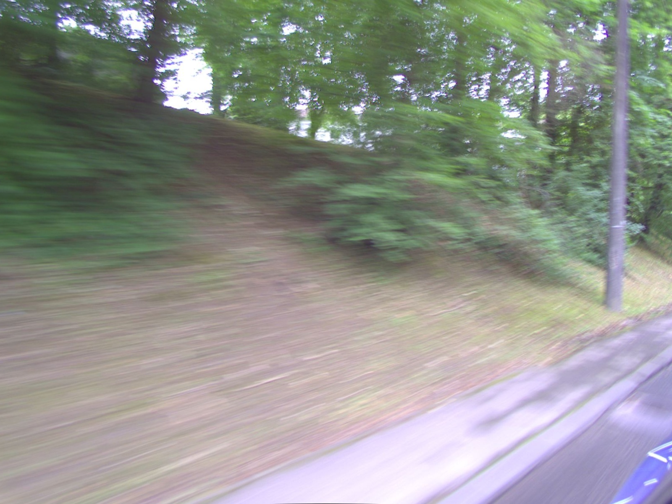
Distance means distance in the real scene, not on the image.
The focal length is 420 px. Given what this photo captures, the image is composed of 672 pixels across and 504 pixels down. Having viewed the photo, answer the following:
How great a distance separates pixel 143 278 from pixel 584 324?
22.8 feet

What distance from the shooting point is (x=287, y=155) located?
9.27 meters

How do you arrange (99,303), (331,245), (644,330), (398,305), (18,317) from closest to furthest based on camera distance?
(18,317) → (99,303) → (398,305) → (331,245) → (644,330)

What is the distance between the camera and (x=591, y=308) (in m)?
8.52

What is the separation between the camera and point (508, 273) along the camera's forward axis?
900 cm

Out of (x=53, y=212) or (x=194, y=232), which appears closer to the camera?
(x=53, y=212)

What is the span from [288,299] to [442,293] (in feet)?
10.2

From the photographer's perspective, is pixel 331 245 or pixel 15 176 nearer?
pixel 15 176

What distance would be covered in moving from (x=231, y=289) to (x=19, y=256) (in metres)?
1.97

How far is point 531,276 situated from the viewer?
9395mm

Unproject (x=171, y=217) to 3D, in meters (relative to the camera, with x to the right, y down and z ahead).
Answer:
(-1.96, -0.40, 4.92)

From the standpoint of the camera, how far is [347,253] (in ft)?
21.2

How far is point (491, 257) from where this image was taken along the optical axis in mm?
9311

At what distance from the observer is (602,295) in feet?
32.2

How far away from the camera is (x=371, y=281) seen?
6.11 meters

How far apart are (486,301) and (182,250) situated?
200 inches

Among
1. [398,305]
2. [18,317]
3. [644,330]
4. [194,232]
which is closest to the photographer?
[18,317]

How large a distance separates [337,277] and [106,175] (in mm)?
3291

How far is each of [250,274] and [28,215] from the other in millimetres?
2278

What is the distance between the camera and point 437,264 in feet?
25.5

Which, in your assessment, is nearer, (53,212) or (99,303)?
(99,303)

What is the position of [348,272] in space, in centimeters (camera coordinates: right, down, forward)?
(18, 29, 609)

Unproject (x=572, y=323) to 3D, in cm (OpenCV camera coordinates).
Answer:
(401, 117, 719)
